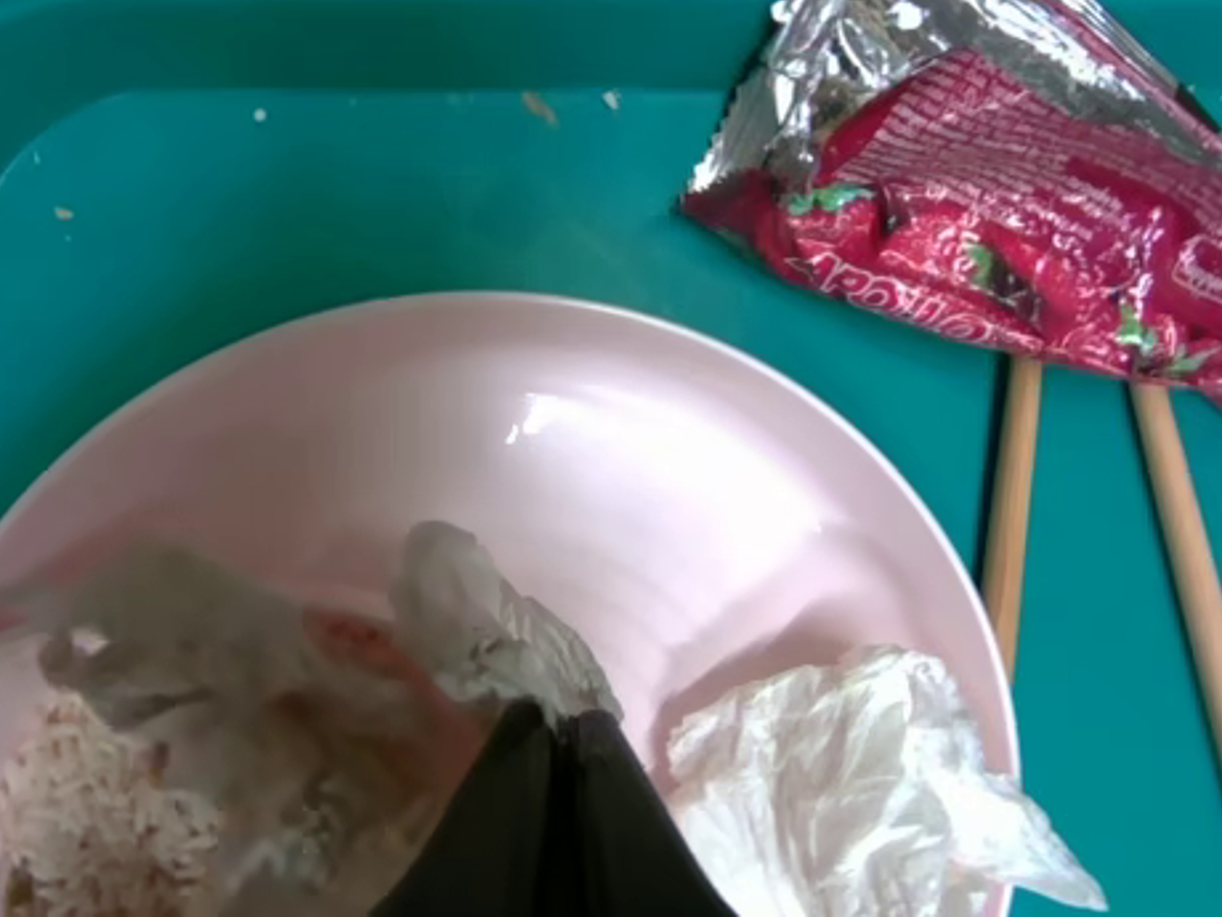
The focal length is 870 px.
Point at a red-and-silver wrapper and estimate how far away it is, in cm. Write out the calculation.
Location: (1037, 200)
Edge pixels: (1026, 354), (1136, 40)
Apparent span = sqrt((1136 - 1026)**2 + (354 - 40)**2) = 333 px
True span ~ 5.4 cm
Distance = focal length * true span / apparent span = 870 * 5.4 / 333 = 14.1 cm
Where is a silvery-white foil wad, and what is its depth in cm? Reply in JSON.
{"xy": [851, 780], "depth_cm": 13.8}
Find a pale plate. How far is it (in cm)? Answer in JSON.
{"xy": [718, 466], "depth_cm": 15.0}
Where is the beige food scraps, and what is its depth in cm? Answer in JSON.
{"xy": [107, 788], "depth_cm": 13.7}
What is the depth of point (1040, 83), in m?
0.135
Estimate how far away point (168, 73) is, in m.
0.140
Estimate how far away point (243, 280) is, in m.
0.148
